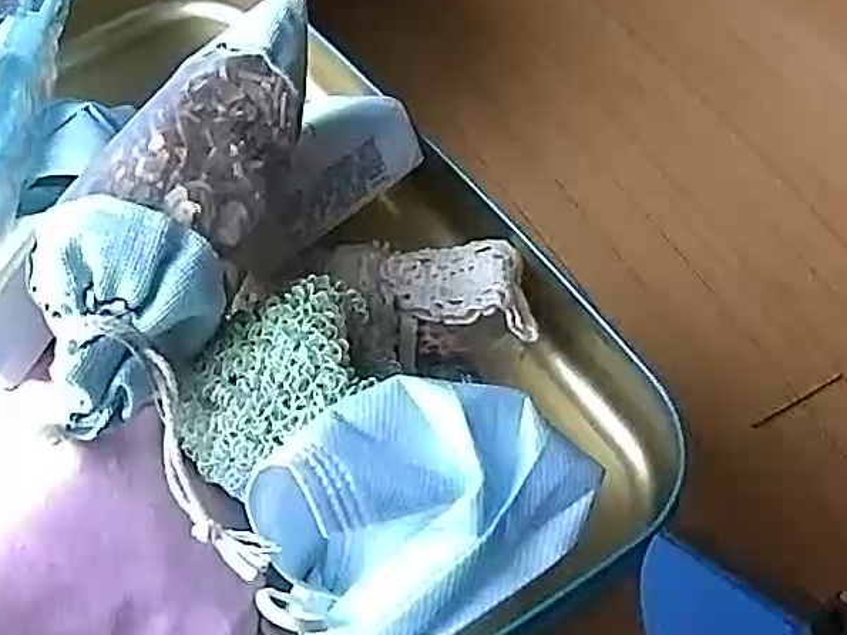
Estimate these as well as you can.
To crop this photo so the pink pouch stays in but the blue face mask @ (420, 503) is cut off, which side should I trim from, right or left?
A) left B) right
B) right
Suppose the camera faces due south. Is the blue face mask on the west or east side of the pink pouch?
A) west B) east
A) west
